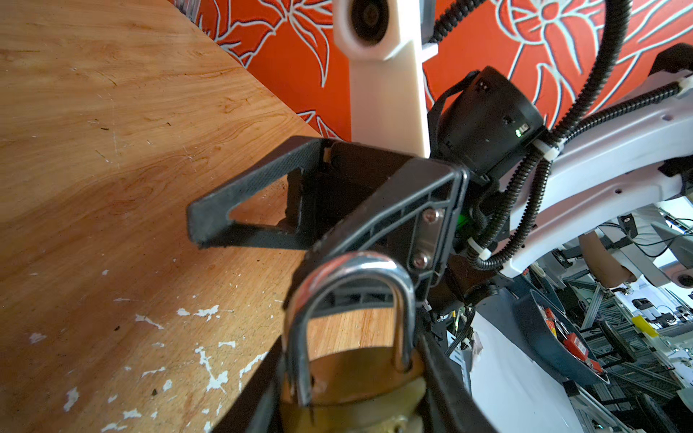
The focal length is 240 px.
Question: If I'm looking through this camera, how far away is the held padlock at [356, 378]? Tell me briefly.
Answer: About 7.6 centimetres from the camera.

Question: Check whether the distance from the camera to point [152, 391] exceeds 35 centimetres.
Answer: no

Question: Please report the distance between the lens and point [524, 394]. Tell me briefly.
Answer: It's 46.0 centimetres away.

